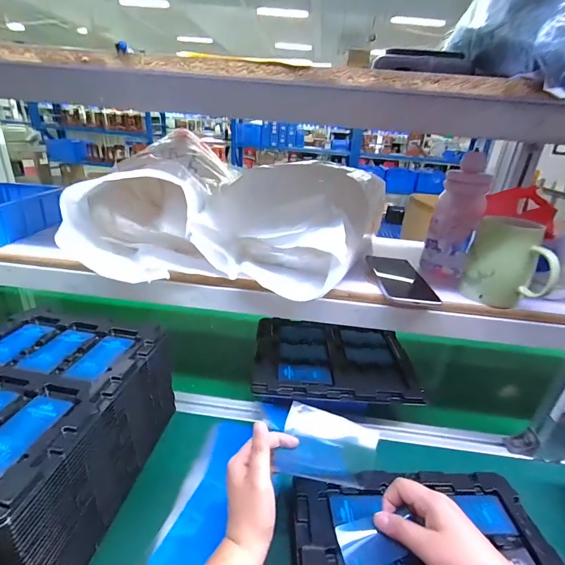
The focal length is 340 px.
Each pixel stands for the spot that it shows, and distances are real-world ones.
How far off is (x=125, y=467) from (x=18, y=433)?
15.0cm

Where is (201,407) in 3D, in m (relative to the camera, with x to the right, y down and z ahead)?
(-0.137, 0.212, 0.581)

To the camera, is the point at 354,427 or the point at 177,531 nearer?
the point at 177,531

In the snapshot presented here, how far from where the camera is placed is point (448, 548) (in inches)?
11.88

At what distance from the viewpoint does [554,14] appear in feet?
0.976

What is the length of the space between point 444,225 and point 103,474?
57.0cm

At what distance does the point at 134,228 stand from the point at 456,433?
2.058 ft

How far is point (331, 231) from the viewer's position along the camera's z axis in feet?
1.501

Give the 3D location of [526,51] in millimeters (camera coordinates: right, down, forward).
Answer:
(225, -213, 316)

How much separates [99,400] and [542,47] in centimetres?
54.7

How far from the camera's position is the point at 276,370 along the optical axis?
0.578 m

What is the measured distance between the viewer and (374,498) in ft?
1.337

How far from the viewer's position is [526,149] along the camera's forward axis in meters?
0.631

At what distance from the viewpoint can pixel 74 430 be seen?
331 millimetres

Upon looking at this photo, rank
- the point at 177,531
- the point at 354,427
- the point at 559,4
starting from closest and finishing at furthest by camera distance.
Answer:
the point at 559,4 → the point at 177,531 → the point at 354,427

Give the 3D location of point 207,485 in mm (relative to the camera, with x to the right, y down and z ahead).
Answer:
(-102, 276, 466)

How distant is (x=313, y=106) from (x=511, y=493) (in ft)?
4.341

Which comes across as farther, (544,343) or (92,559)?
(544,343)

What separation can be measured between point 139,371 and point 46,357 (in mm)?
113

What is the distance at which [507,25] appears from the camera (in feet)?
1.084

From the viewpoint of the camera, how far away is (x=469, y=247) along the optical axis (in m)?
0.511

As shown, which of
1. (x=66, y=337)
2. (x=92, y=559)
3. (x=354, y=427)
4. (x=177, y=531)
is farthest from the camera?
(x=354, y=427)

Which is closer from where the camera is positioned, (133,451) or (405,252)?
(133,451)
